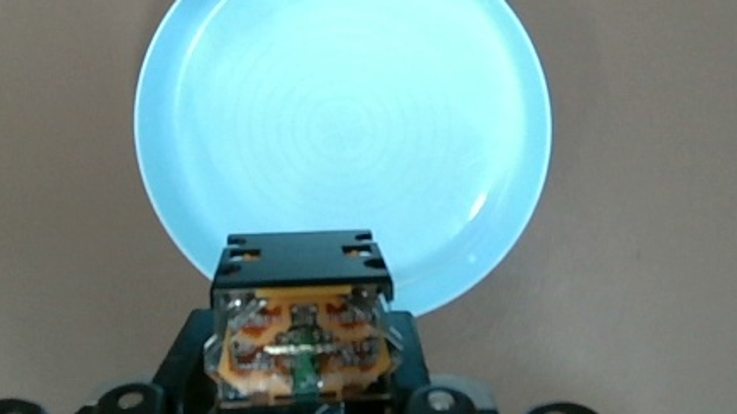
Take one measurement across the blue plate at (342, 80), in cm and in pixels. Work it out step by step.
Physical span ≈ 18.3 cm
Edges: (141, 74), (549, 147)
Span in pixels = √((549 − 141)² + (147 − 74)²) = 414 px
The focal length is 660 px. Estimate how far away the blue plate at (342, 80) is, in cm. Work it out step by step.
Depth = focal length × physical span ÷ span in pixels = 660 × 18.3 ÷ 414 = 29.2 cm
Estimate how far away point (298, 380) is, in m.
0.122
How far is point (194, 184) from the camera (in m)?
0.316
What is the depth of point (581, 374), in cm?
33.5
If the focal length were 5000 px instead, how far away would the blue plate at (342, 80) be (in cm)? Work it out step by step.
Depth = focal length × physical span ÷ span in pixels = 5000 × 18.3 ÷ 414 = 221.0 cm
